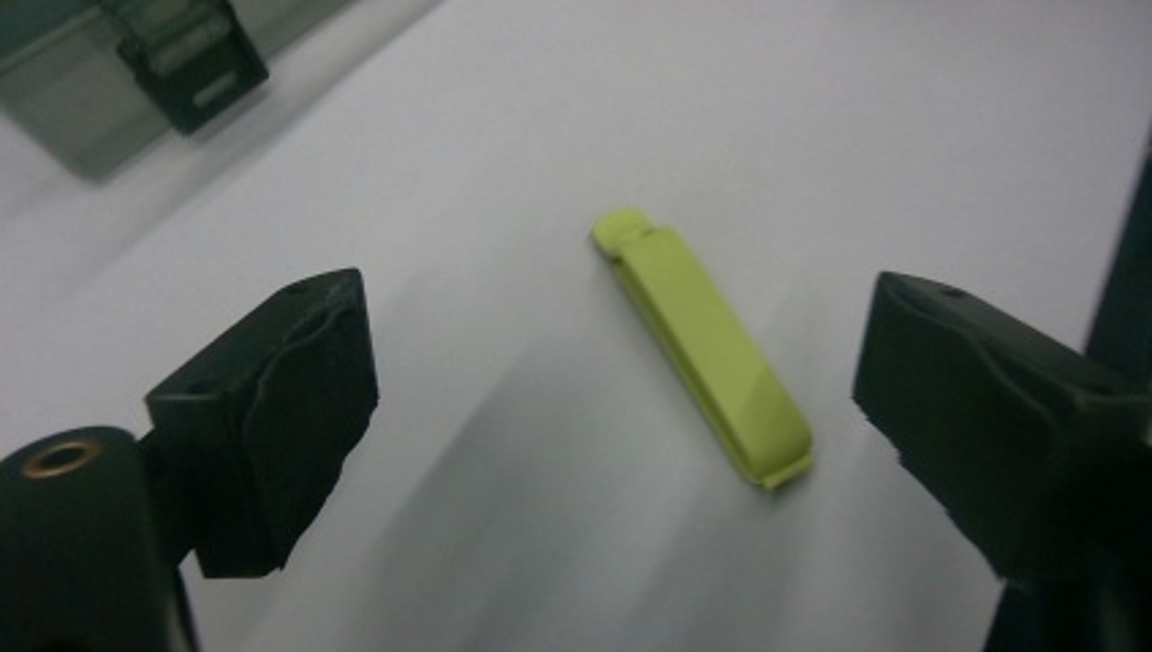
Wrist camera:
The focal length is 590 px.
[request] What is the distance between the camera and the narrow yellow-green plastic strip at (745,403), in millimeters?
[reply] 109 mm
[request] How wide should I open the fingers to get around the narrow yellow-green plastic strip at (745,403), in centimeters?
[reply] 1.4 cm
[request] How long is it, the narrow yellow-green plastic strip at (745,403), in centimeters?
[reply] 6.6 cm
